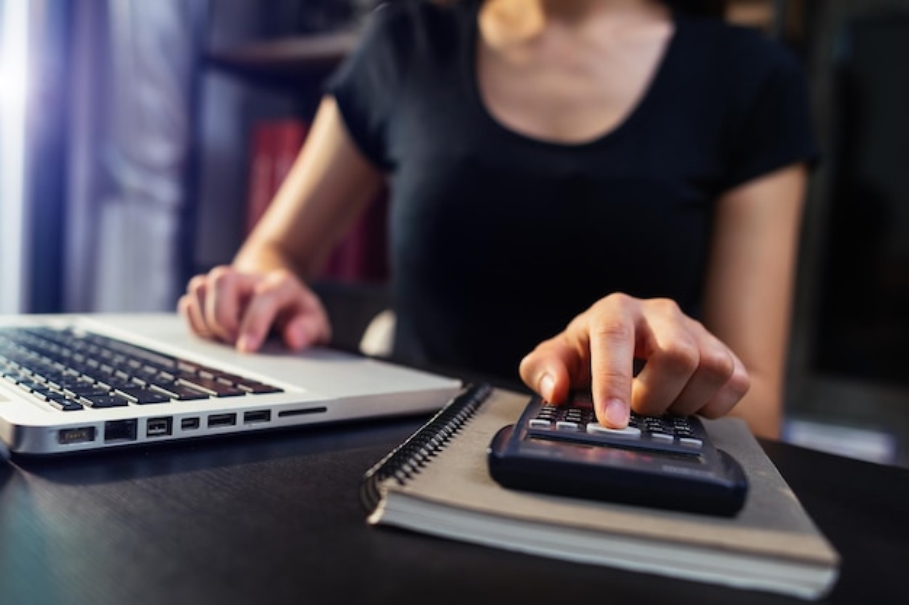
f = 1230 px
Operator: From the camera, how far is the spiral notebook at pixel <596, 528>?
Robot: 37.2 centimetres
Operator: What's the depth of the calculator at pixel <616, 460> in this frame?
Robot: 39.5 centimetres
